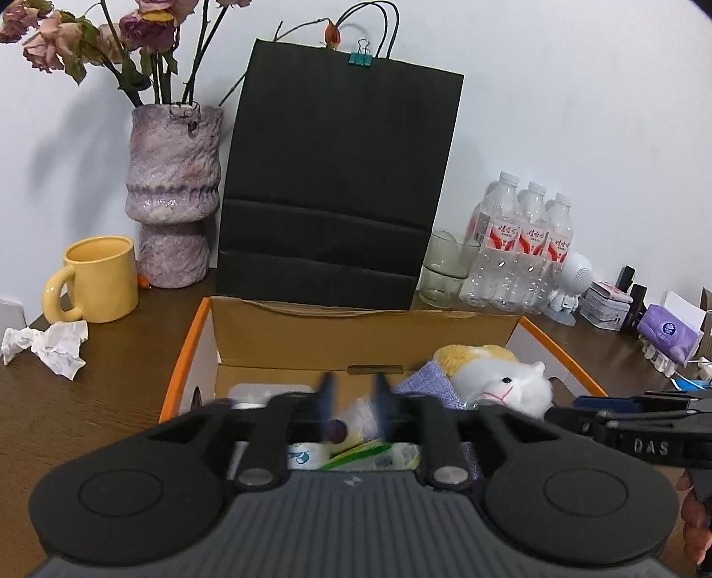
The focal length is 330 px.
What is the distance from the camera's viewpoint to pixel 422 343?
0.33 m

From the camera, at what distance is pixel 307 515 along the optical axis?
4.8 centimetres

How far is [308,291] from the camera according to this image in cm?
41.9

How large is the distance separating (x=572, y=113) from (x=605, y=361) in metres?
0.45

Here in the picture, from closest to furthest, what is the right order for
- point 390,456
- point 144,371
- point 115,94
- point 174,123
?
point 390,456 → point 144,371 → point 174,123 → point 115,94

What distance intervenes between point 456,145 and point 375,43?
0.20 m

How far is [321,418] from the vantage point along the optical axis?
0.09 metres

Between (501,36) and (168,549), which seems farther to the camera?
(501,36)

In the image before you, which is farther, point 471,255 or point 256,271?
point 471,255

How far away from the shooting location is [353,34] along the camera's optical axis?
0.37m

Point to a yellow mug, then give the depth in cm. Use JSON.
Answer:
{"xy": [97, 278], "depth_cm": 28.0}

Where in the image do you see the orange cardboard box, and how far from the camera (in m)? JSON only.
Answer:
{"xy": [187, 351], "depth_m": 0.195}

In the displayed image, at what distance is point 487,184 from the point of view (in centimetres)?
50.0

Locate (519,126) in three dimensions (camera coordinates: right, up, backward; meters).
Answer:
(0.278, 0.288, -0.456)

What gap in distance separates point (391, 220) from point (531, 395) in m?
0.26

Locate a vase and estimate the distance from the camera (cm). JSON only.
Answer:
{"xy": [174, 191], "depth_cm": 34.1}

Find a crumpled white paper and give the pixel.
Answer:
(48, 344)

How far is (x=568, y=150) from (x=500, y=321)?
40.2cm

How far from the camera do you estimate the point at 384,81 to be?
1.071 ft

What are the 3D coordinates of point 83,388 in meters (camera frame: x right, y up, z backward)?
(-0.243, -0.082, -0.216)

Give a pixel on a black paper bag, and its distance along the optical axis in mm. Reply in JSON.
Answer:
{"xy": [338, 186], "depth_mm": 373}

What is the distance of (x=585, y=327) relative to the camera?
21.84 inches
